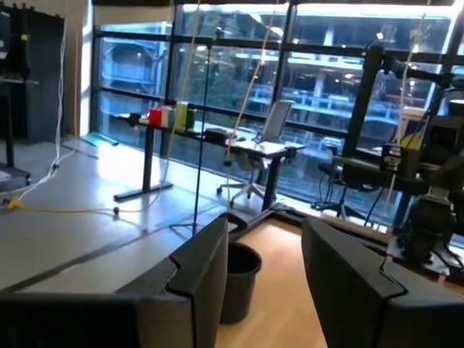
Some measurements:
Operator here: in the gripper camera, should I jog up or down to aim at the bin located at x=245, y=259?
down

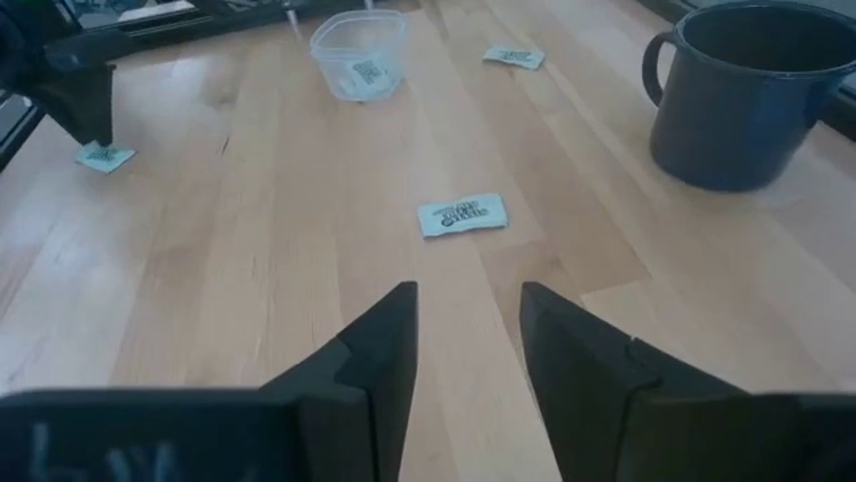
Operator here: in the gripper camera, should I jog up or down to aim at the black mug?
up

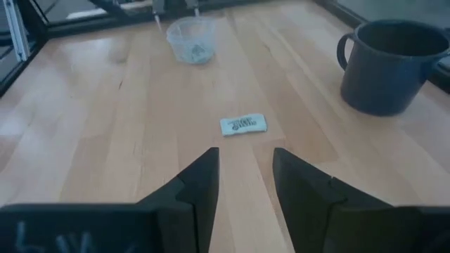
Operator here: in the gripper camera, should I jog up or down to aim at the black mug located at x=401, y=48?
up

